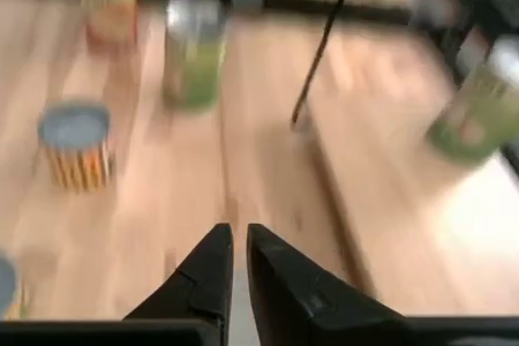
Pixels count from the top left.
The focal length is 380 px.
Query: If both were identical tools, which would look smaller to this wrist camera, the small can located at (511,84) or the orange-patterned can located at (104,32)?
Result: the orange-patterned can
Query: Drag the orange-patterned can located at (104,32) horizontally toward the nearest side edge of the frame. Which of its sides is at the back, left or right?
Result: right
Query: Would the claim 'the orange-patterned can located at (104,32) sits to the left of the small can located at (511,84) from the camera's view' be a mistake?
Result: no
